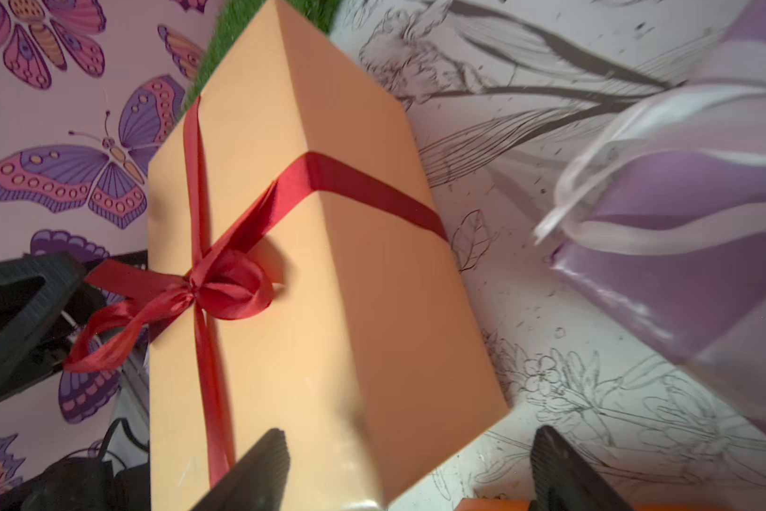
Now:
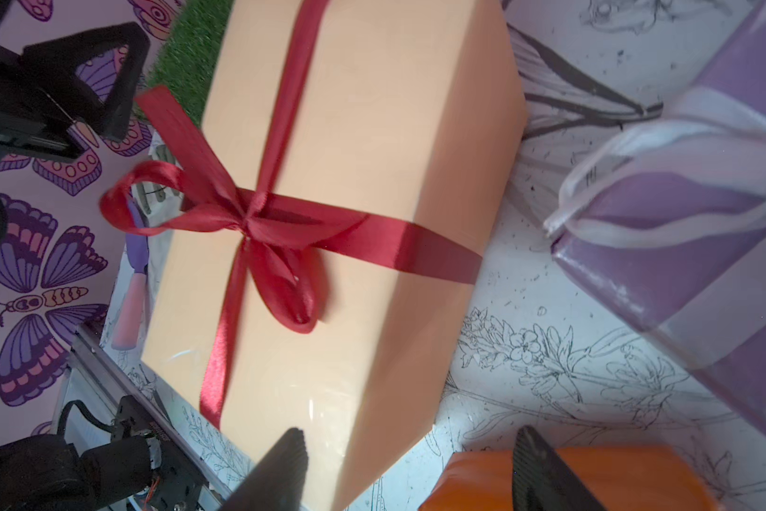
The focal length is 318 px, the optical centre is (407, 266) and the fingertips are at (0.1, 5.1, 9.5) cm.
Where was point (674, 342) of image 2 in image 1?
[719, 378]
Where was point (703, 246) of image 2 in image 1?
[753, 247]
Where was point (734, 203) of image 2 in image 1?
out of view
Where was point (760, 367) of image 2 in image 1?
out of view
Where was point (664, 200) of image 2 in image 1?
[690, 191]
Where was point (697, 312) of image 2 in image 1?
[752, 337]
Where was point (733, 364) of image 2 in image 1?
out of view
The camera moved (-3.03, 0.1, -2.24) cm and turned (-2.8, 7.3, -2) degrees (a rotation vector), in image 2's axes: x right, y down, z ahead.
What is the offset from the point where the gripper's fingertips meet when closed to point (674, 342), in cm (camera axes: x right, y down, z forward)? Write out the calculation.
In image 1: (719, 378)
Lens distortion: small
With the camera's turn undone = (719, 378) rotated by (2.8, -7.3, 2) degrees = (641, 359)
Shift in x = 641 - 674 = -33 px
Pixels from centre = 641 - 407 = 234 px
Depth = (focal length · move right - pixels from centre · move ahead) / shift = (318 · (-3.03) - 234 · (-2.24)) / (-33) = (-963.54 - (-524.16)) / (-33) = -439.38 / (-33) = 13.3 cm
Right of the camera ≈ 11.2 cm
Down from the camera ≈ 3.0 cm
Offset = (right, down, depth) - fingertips = (11.2, 3.0, 13.3) - (0.1, 5.1, 9.5) = (11.1, -2.1, 3.8) cm
Would closing now pinch that exact spot? no
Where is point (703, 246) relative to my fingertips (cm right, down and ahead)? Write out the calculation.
In image 1: (753, 247)
Lens distortion: small
With the camera's turn undone = (753, 247) rotated by (2.8, -7.3, 2) degrees = (676, 245)
Shift in x = 676 - 703 = -27 px
Pixels from centre = 676 - 407 = 269 px
Depth = (focal length · move right - pixels from centre · move ahead) / shift = (318 · (-3.03) - 269 · (-2.24)) / (-27) = (-963.54 - (-602.56)) / (-27) = -360.98 / (-27) = 13.4 cm
Right of the camera = (x - centre x) · depth / focal length = (703 - 407) · 13.4 / 318 = 12.5 cm
Down from the camera = (y - centre y) · depth / focal length = (246 - 266) · 13.4 / 318 = -0.8 cm
Offset = (right, down, depth) - fingertips = (12.5, -0.8, 13.4) - (0.1, 5.1, 9.5) = (12.4, -5.9, 3.9) cm
Would closing now pinch that exact spot? no
